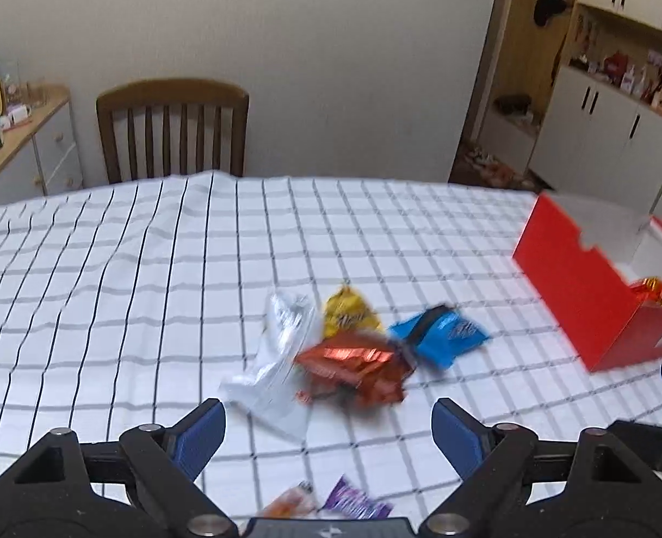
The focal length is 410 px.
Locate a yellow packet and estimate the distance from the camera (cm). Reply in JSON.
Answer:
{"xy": [351, 314], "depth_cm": 35.8}

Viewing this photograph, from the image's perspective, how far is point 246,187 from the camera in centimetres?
56.6

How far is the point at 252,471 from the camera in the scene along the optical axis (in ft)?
0.843

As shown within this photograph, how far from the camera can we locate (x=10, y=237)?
42.2 cm

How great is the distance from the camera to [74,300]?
0.354 m

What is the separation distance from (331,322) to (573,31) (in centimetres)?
267.7

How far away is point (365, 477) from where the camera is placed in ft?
0.865

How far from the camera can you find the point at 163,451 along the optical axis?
0.254 ft

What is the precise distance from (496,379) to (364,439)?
146 mm

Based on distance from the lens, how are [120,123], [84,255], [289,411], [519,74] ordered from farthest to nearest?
[519,74] → [120,123] → [84,255] → [289,411]

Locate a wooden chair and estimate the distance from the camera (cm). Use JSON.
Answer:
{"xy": [173, 94], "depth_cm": 97.7}

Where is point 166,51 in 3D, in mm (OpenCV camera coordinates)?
(-446, -607, 940)

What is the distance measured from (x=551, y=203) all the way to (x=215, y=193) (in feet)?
1.430

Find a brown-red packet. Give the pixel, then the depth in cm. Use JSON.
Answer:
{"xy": [352, 372], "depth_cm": 27.1}

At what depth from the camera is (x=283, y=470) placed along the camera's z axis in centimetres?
26.1

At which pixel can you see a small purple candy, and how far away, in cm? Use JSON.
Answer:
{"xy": [356, 502], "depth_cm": 23.9}

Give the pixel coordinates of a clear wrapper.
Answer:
(273,363)

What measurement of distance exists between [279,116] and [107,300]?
0.939 meters

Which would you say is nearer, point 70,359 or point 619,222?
point 70,359

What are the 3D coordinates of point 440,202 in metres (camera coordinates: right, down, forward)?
(0.169, -0.104, 0.609)

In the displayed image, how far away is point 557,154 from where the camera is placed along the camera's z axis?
2224 mm

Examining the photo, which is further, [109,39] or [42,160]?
[109,39]

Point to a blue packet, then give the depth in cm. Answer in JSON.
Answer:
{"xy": [439, 333], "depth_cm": 33.8}
